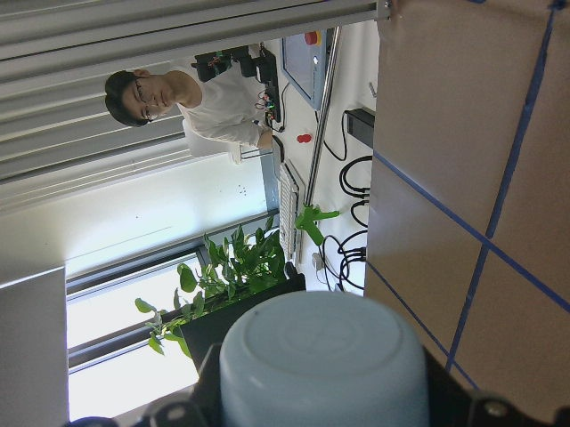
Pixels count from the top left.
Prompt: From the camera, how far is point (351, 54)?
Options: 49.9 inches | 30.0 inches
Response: 30.0 inches

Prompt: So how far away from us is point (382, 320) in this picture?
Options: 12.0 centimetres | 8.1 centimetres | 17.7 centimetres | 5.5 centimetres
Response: 12.0 centimetres

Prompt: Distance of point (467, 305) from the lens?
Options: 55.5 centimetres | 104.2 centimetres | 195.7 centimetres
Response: 55.5 centimetres

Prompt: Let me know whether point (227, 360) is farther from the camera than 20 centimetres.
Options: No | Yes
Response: No

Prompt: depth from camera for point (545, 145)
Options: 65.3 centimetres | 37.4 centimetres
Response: 37.4 centimetres

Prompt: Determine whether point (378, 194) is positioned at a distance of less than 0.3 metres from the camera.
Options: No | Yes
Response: No

